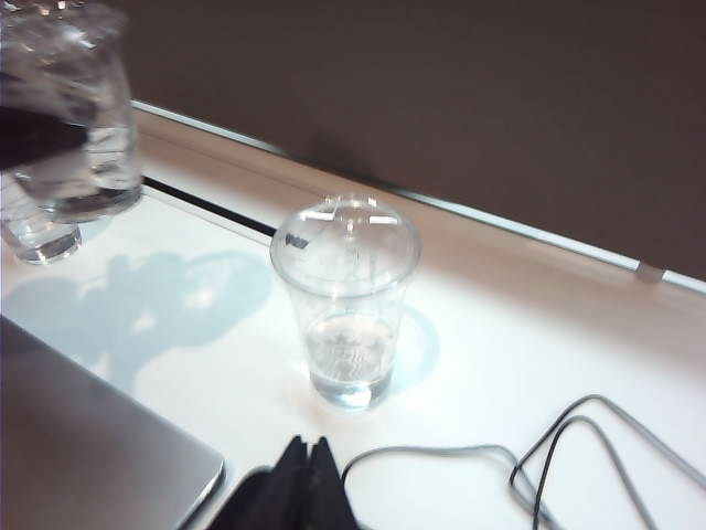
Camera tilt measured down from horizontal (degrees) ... 43
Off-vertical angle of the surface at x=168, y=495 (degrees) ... 90
